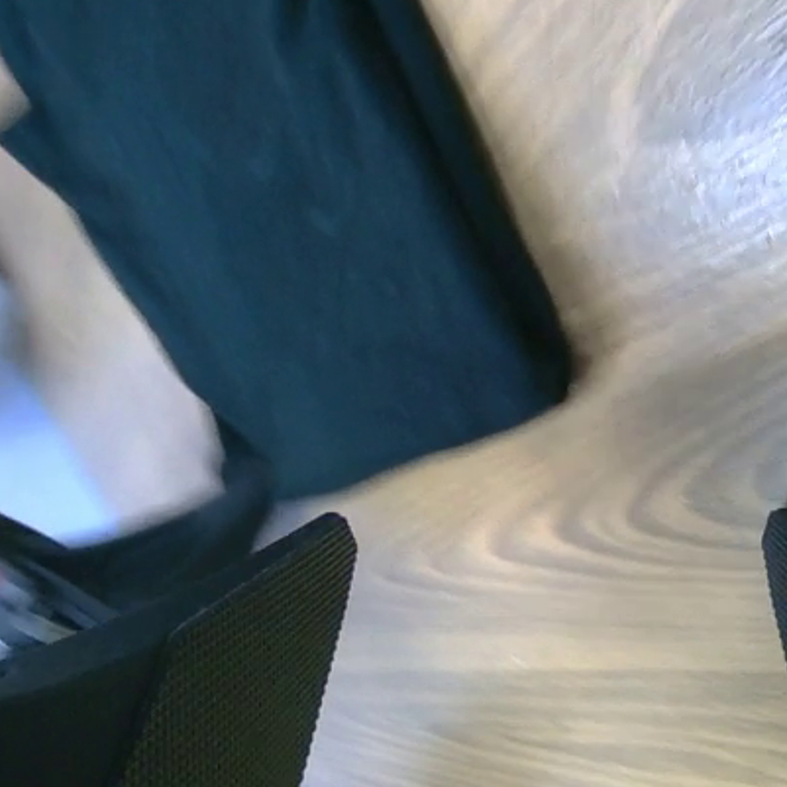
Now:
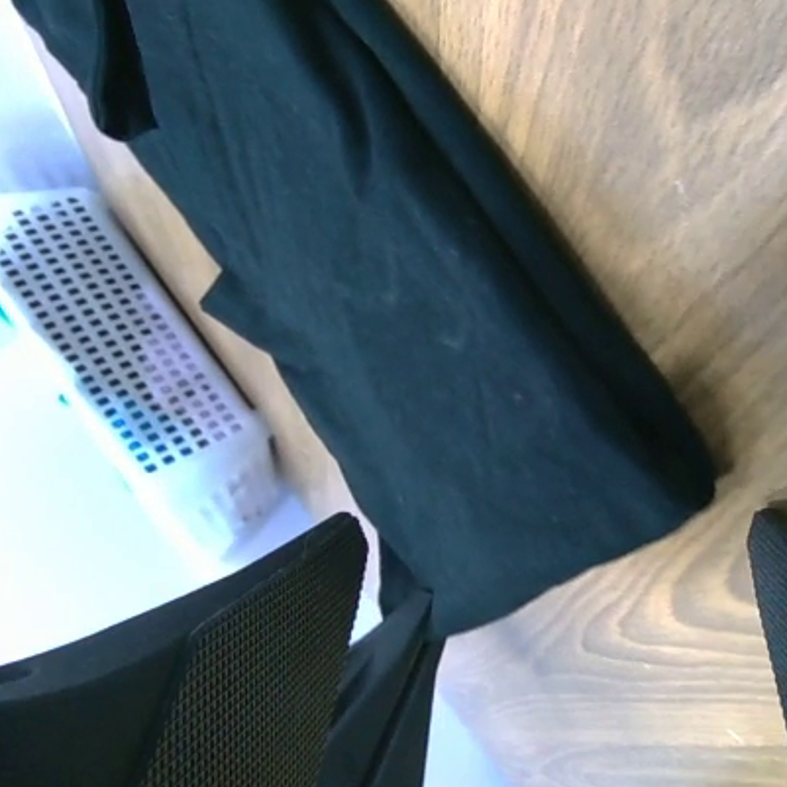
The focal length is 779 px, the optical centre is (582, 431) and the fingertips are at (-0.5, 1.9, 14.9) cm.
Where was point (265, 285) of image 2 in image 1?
[93, 127]
